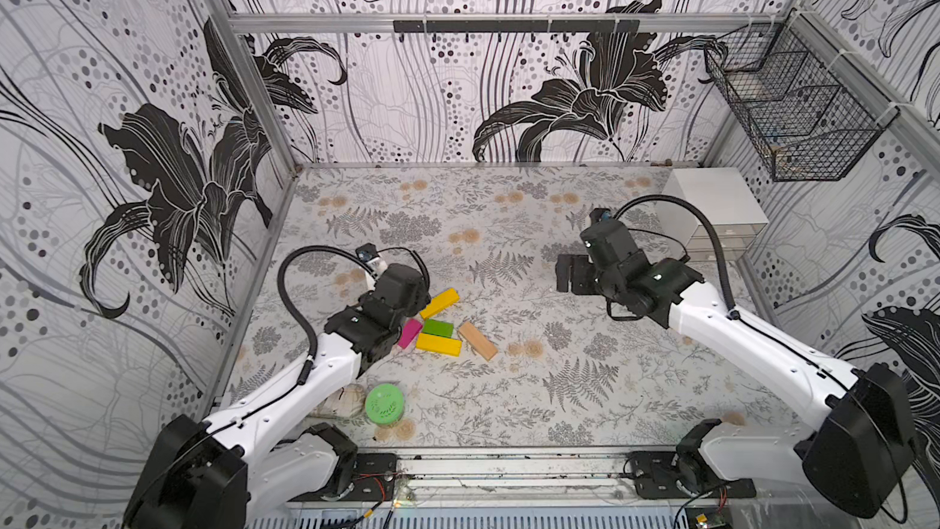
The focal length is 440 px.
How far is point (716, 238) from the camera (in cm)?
59.7
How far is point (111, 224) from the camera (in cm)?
67.3
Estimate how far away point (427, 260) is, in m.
1.04
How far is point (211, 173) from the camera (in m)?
0.91
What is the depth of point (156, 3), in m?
0.75
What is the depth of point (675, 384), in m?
0.85
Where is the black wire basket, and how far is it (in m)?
(800, 102), 0.908 m
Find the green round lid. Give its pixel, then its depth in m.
(384, 403), 0.791 m
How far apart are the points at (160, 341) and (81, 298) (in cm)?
19.4
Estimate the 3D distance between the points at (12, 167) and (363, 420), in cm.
63.6
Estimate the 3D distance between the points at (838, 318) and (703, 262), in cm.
26.6
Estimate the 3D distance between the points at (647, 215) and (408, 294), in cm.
72.3
